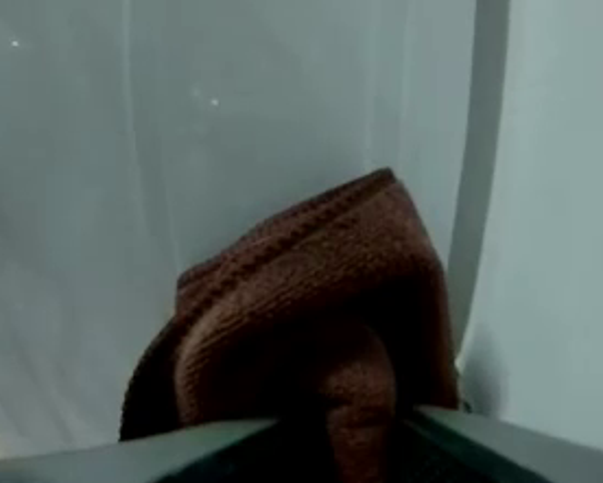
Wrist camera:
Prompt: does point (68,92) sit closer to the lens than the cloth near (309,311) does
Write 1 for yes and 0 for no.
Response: 0

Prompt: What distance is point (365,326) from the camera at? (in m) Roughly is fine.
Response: 0.09 m or so.

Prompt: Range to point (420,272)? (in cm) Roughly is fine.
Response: 9 cm from the camera.

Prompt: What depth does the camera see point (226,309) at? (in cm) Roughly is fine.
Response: Around 9 cm.

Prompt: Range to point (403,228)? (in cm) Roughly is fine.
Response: About 9 cm from the camera.

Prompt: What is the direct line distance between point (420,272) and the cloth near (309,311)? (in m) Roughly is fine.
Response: About 0.03 m, straight-line.

